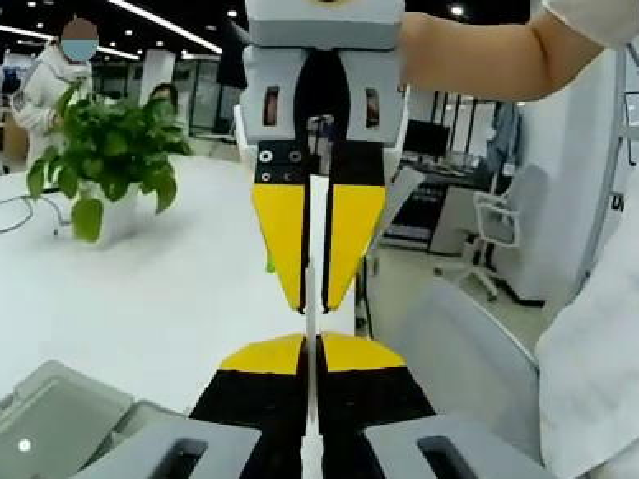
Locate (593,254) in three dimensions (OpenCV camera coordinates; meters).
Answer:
(1.511, 0.158, 1.484)

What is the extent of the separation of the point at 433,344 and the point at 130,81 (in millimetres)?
5648

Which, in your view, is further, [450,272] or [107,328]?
[450,272]

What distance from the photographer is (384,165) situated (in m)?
0.14

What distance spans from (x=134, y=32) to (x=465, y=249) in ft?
18.18

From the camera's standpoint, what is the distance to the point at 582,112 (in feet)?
5.29

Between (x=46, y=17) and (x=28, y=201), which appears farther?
(x=46, y=17)

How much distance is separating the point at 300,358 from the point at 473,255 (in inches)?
112.09

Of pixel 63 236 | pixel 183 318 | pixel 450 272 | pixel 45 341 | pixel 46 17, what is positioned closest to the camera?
pixel 45 341

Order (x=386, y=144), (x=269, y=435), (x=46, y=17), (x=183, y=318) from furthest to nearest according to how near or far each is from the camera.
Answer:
(x=46, y=17) > (x=183, y=318) > (x=386, y=144) > (x=269, y=435)

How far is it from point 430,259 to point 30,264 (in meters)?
2.76

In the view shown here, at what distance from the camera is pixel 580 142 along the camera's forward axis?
1.64 metres

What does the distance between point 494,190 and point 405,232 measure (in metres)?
0.87

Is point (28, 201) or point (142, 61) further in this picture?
point (142, 61)

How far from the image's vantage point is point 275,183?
0.13 m

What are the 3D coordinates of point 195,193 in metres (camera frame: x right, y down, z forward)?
(-0.410, -0.144, 1.087)

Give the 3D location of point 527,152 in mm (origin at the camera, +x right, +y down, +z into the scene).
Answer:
(1590, -596, 2232)

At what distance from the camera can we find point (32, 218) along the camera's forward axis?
601 mm

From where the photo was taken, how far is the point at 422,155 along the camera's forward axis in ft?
10.84

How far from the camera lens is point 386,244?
3011 millimetres

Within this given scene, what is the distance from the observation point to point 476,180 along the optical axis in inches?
107.35

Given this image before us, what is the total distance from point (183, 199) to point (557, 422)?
1.03 metres

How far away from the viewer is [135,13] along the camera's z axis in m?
3.81
